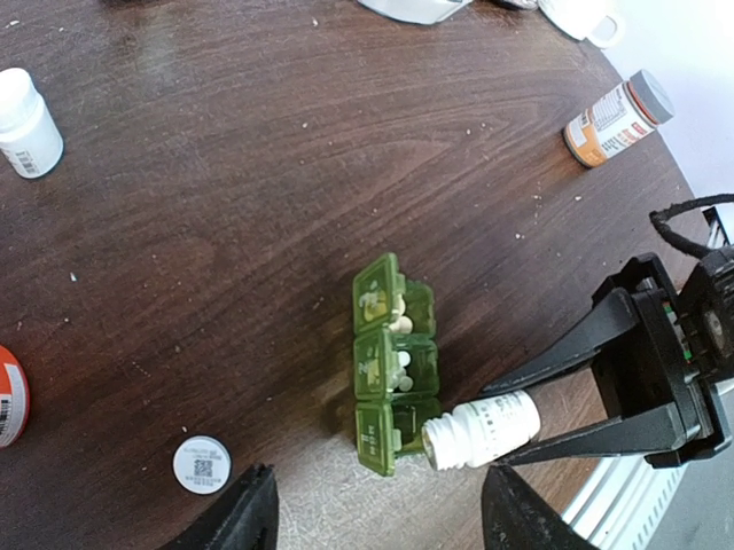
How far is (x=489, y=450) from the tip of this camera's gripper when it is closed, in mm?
70

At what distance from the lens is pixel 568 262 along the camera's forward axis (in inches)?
11.20

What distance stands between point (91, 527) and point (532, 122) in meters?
0.437

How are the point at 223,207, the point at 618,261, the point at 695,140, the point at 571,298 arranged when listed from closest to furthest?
the point at 223,207
the point at 571,298
the point at 618,261
the point at 695,140

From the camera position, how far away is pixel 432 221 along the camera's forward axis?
0.792ft

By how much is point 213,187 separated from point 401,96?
0.511 ft

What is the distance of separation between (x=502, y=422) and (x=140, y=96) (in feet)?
0.871

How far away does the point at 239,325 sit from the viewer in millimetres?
180

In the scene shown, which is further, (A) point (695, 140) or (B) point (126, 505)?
(A) point (695, 140)

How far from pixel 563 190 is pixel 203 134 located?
0.289 m

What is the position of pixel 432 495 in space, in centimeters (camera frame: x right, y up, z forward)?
(3.1, -11.6, 19.2)

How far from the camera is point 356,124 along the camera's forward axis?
24.1 centimetres

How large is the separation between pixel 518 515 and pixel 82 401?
0.183 metres

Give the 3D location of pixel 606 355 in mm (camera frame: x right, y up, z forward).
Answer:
(120, -37, 177)

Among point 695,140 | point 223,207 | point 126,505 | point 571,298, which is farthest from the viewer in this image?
point 695,140

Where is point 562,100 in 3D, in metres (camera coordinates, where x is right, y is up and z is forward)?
(0.206, 0.207, 0.363)

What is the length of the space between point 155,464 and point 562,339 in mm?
193

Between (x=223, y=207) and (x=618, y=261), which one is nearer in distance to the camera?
(x=223, y=207)

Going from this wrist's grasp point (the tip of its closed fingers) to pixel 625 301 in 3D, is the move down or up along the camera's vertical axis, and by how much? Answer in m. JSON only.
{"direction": "up", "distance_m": 0.046}

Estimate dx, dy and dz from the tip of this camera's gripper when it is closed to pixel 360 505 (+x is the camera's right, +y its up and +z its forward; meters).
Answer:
(-0.010, -0.060, 0.083)

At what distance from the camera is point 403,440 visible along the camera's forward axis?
7.39 inches

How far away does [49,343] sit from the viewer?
0.456 ft

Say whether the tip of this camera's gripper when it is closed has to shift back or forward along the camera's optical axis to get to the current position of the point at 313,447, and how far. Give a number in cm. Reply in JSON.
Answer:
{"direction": "forward", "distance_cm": 8.4}

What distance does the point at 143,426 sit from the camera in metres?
0.149

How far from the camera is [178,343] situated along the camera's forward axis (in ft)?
0.545

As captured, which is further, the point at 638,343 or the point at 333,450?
the point at 333,450

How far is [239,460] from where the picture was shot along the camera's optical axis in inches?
6.38
